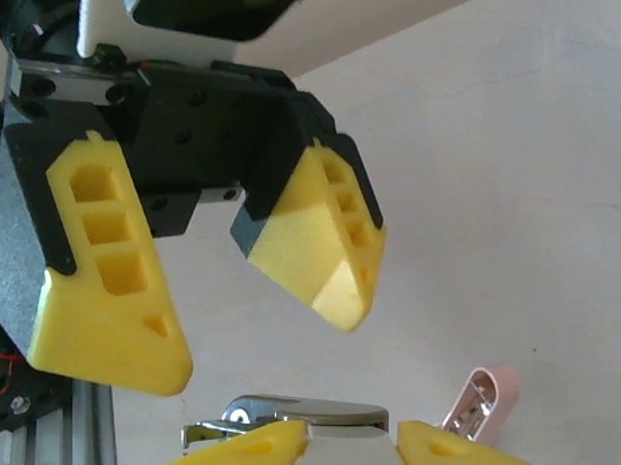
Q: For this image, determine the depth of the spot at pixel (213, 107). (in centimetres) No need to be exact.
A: About 18 centimetres.
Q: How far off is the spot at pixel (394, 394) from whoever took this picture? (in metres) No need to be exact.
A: Depth: 0.33 metres.
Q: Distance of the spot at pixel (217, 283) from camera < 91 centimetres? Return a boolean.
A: True
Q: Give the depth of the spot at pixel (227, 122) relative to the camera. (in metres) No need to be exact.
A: The spot at pixel (227, 122) sits about 0.18 metres away.
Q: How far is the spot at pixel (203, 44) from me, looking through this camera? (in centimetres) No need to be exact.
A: About 18 centimetres from the camera.
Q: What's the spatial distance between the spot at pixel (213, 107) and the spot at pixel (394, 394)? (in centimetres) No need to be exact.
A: Best guess: 23 centimetres.
